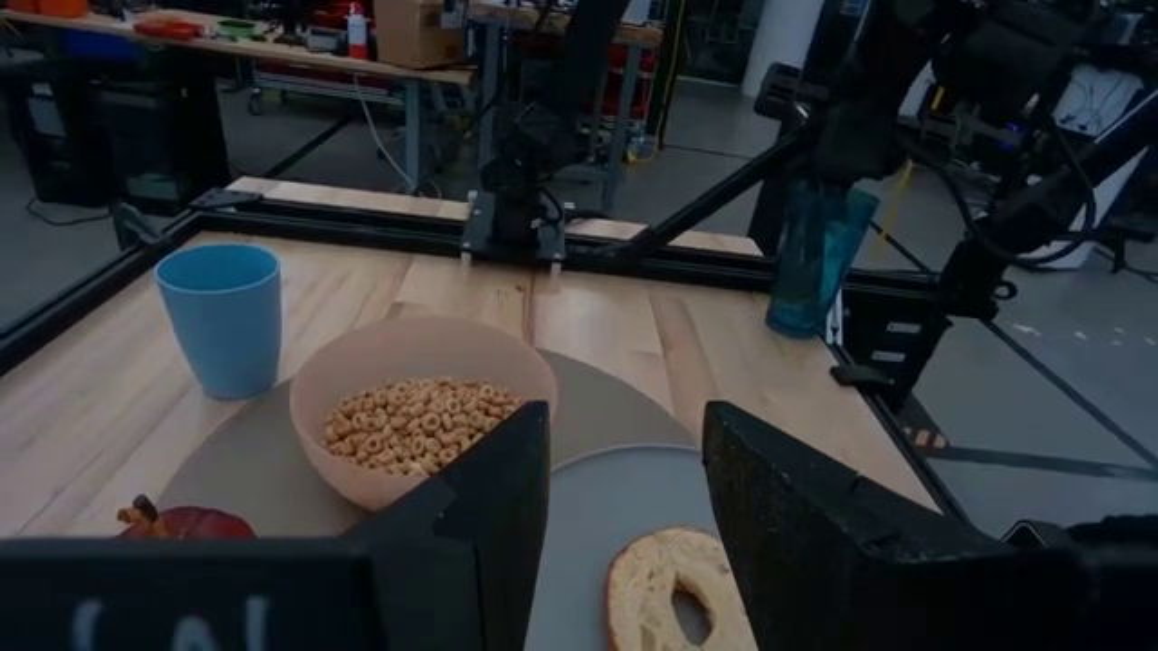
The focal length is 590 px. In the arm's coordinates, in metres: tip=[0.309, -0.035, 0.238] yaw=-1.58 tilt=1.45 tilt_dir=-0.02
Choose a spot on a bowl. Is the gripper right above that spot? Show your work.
Bowl: at (404, 349)
Spot straight below the gripper: below the picture
Gap right in the picture ≈ -0.128 m
Gap up in the picture ≈ 0.312 m
Picture right, in the arm's axes = (cos(yaw), sin(yaw)) = (cos(-1.58), sin(-1.58)) = (-0.009, -1.000)
Picture up, in the arm's axes = (-sin(yaw), cos(yaw)) = (1.000, -0.009)
Move = gap right × picture right + gap up × picture up = -0.128 × (-0.009, -1.000) + 0.312 × (1.000, -0.009) = (0.313, 0.125) m
Goal = tip + move = (0.309, -0.035) + (0.313, 0.125) = (0.622, 0.090) m
Distance to move = √(0.313² + 0.125²) = 0.337 m
Lined up (within 0.02 m)? 0.337 ≥ 0.02, so no
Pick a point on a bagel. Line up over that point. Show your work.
Bagel: at (673, 559)
Spot straight below the gripper: below the picture
Gap right in the picture ≈ 0.075 m
Gap up in the picture ≈ 0.168 m
Picture right, in the arm's axes = (cos(yaw), sin(yaw)) = (cos(-1.58), sin(-1.58)) = (-0.009, -1.000)
Picture up, in the arm's axes = (-sin(yaw), cos(yaw)) = (1.000, -0.009)
Move = gap right × picture right + gap up × picture up = 0.075 × (-0.009, -1.000) + 0.168 × (1.000, -0.009) = (0.167, -0.077) m
Goal = tip + move = (0.309, -0.035) + (0.167, -0.077) = (0.476, -0.112) m
Distance to move = √(0.167² + (-0.077)²) = 0.184 m
Lined up before the move (within 0.02 m)? 0.184 ≥ 0.02, so no
